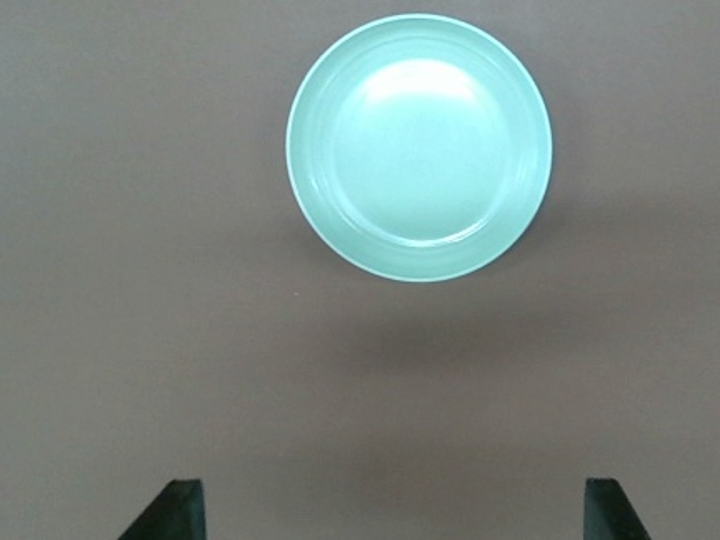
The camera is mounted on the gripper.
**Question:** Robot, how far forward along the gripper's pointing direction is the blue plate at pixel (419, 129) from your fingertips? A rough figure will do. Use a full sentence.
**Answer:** Projected onto the approach axis, the distance from the fingertips to the blue plate comes to 34 centimeters.

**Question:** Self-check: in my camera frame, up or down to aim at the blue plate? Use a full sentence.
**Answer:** As shown by the wrist cam, the gripper reaches the blue plate in aim by moving up.

